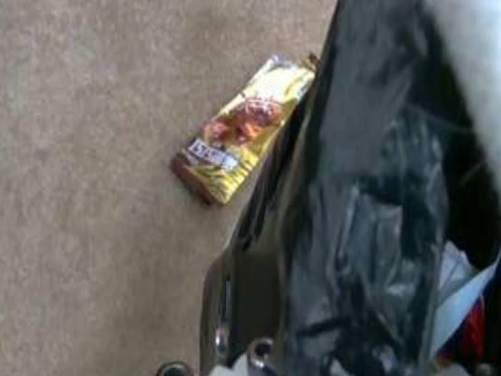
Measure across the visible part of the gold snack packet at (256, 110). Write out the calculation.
Actual size ≈ 17.6 cm
Edge pixels: (192, 190), (295, 63)
Size in pixels = √((295 - 192)² + (190 - 63)²) = 164 px
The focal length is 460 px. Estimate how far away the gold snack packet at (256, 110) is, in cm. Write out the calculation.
Depth = focal length · actual size / size in pixels = 460 · 17.6 / 164 = 49.4 cm
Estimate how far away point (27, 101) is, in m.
0.481
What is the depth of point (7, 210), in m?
0.448
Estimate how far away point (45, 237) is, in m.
0.452
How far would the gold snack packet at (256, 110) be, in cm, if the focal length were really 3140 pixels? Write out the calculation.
Depth = focal length · actual size / size in pixels = 3140 · 17.6 / 164 = 337.0 cm
